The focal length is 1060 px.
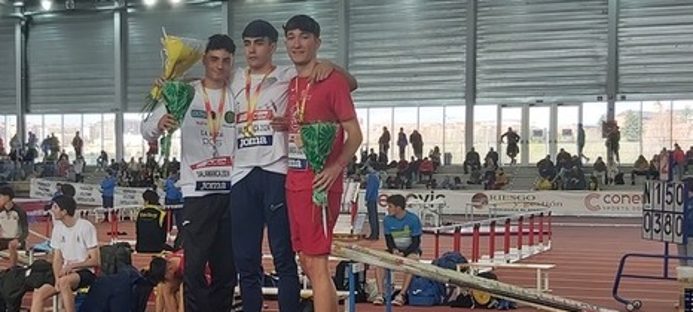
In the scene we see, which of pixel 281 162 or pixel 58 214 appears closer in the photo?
pixel 281 162

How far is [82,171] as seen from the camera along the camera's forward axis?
37114 mm

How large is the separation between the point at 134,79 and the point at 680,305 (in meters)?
29.5

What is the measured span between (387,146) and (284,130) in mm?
29938

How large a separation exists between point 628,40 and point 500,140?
4895 millimetres

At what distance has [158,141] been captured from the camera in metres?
6.27

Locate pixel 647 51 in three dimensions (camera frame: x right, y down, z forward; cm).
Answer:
(896, -312, 3308)

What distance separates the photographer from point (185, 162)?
625cm

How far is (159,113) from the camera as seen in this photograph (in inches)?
239

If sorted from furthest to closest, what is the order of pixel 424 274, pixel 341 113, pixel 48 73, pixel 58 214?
1. pixel 48 73
2. pixel 58 214
3. pixel 424 274
4. pixel 341 113

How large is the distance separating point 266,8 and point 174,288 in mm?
27352

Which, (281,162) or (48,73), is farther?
(48,73)

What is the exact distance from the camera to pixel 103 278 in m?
9.74

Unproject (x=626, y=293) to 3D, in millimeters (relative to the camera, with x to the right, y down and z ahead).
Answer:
(3645, 1810, 14270)

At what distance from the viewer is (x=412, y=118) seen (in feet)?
120

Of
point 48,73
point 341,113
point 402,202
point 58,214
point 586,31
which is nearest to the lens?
point 341,113

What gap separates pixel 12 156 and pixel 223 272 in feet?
109

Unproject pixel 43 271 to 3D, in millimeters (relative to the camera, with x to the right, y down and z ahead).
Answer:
(-2852, 1084, 9746)

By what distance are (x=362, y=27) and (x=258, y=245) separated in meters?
30.1

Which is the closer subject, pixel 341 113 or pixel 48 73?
pixel 341 113

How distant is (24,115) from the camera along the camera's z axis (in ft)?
132

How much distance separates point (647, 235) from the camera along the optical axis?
560 inches

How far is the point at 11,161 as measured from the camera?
37.1m
